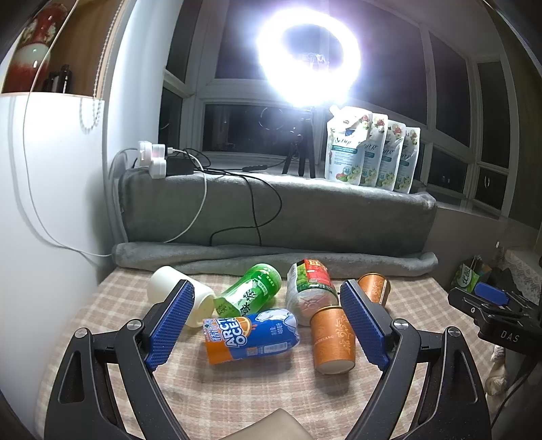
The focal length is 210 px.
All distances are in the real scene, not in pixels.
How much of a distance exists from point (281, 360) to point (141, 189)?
429mm

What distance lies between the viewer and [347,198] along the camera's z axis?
43.2 cm

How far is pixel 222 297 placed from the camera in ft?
0.94

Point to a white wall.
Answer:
[50, 220]

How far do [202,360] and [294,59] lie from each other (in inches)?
25.87

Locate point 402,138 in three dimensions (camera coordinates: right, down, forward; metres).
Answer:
(0.406, -0.262, 0.491)

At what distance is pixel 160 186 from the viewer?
40.1 cm

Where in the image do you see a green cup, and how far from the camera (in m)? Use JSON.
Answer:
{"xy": [250, 294], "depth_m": 0.305}

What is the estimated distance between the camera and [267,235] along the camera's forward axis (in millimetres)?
450

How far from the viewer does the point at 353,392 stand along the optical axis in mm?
191

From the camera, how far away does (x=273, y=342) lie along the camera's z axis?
0.757ft

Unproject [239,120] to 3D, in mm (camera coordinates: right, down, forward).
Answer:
(-158, -603, 1084)

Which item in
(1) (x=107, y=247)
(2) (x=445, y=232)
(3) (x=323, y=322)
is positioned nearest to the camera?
(3) (x=323, y=322)

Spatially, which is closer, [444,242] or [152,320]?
[152,320]

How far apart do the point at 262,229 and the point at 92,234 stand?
40.3cm

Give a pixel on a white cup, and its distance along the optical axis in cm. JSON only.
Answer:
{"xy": [164, 283], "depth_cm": 27.9}

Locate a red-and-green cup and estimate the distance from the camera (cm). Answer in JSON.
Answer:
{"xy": [308, 288], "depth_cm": 29.0}

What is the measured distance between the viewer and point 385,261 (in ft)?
1.43

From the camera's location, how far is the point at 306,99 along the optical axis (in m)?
0.45

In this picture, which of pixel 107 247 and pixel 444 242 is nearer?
pixel 107 247

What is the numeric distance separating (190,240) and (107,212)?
0.24 m
